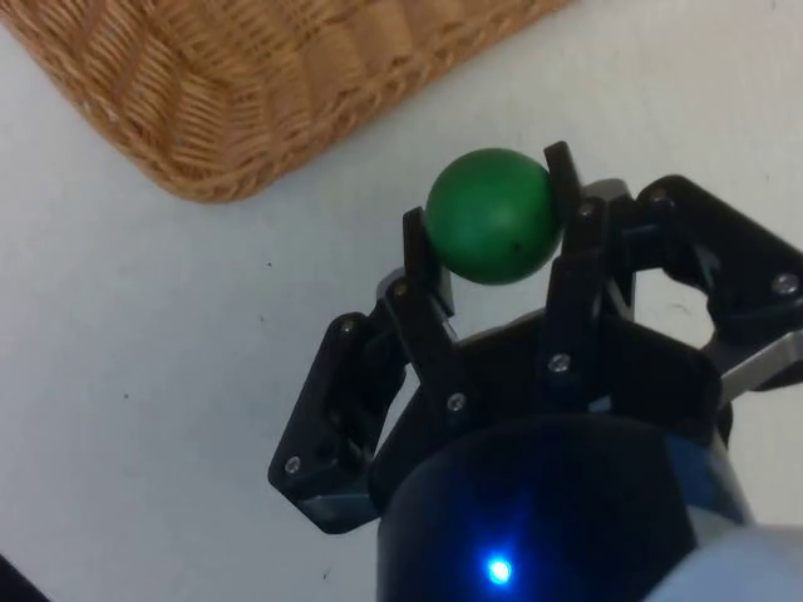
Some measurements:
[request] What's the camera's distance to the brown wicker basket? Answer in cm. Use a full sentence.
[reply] The brown wicker basket appears at a camera distance of 37.5 cm.
